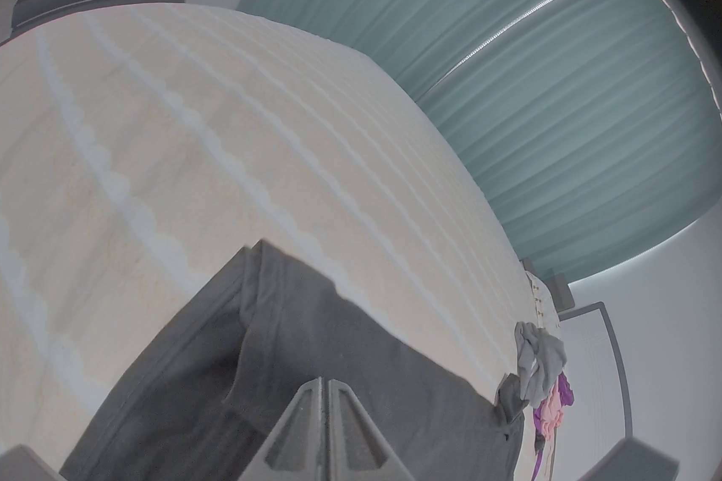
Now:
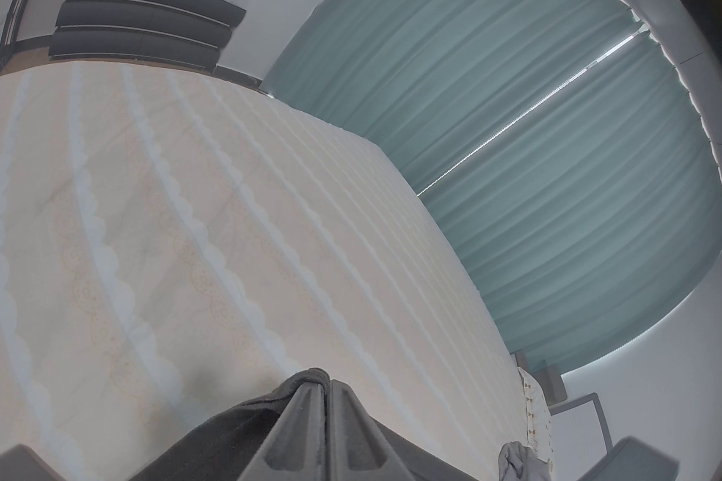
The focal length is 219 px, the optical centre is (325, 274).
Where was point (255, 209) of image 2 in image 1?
[275, 80]
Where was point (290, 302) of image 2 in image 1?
[316, 136]
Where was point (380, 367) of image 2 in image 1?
[397, 198]
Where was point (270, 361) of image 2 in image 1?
[310, 166]
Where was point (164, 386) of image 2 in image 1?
[231, 167]
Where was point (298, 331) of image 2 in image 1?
[327, 154]
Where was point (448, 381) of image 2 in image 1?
[459, 238]
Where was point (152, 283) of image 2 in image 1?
[211, 111]
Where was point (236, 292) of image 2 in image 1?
[275, 122]
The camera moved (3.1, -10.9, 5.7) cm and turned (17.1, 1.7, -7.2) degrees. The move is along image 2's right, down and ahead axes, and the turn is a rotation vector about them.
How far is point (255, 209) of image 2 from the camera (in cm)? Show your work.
Same point in image 1: (275, 80)
Lens distortion: too large to triangulate
Depth by eye ~ 22.7 cm
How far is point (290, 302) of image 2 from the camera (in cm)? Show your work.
Same point in image 1: (316, 136)
Lens distortion: too large to triangulate
Depth by eye ~ 19.9 cm
